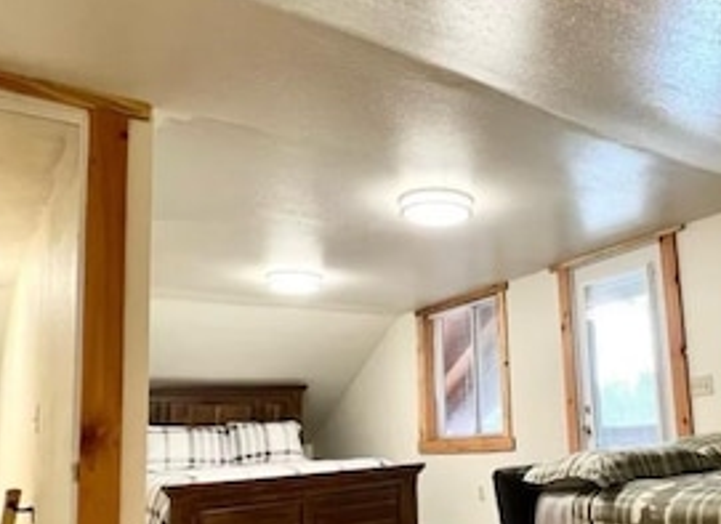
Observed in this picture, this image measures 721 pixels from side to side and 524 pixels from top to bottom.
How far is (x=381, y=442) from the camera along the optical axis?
6.21 m

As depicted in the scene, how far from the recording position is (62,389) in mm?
2537

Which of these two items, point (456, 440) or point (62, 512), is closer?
point (62, 512)

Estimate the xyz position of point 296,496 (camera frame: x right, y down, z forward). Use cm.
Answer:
(-34, 138, 430)

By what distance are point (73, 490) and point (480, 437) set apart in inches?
135

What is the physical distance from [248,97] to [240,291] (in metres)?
2.90

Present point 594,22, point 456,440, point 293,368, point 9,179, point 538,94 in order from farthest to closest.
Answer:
point 293,368
point 456,440
point 9,179
point 538,94
point 594,22

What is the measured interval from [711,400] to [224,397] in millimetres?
3970

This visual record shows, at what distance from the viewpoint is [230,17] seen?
6.23 ft

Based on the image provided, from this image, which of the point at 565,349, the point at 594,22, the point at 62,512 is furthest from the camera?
the point at 565,349

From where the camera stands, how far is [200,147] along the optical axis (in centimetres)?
278

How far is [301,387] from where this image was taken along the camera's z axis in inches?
257

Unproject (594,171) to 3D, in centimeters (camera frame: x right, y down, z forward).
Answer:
(95, -37, 283)

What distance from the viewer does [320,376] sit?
21.4ft

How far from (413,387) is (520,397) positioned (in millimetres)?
1273

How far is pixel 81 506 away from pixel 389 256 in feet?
8.12

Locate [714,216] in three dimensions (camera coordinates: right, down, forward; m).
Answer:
(1.84, -0.25, 3.49)

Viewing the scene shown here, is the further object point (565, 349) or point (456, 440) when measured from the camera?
point (456, 440)

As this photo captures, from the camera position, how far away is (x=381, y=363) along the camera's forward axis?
6.29 metres

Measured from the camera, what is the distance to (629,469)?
2.21m

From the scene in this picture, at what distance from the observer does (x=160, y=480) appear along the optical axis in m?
4.35

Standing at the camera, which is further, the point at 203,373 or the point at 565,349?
the point at 203,373

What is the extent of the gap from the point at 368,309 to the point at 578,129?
143 inches
